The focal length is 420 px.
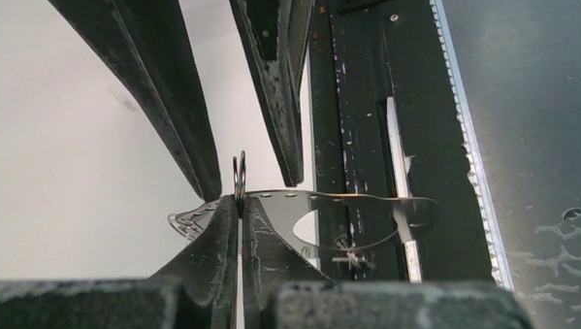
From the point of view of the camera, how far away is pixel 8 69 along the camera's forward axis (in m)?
0.71

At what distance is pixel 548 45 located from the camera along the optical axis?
0.44 metres

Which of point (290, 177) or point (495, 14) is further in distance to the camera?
point (495, 14)

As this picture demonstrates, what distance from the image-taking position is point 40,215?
550 mm

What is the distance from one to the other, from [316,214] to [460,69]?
0.21m

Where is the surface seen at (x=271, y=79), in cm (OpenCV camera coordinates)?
(-0.5, -2.2, 10.5)

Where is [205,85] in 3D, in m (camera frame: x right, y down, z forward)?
(-0.118, -0.108, 0.559)

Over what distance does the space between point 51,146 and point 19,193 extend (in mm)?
84

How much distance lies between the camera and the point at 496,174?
0.40 metres

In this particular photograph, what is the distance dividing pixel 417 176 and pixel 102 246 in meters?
0.38

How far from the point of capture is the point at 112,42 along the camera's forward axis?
0.09 metres

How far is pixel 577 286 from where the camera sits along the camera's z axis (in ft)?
1.16

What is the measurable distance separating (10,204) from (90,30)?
24.29 inches

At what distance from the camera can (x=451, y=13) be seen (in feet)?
1.60

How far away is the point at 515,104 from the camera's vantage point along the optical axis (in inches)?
16.76

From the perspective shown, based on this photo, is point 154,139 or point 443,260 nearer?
point 443,260

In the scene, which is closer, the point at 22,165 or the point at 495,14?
the point at 495,14
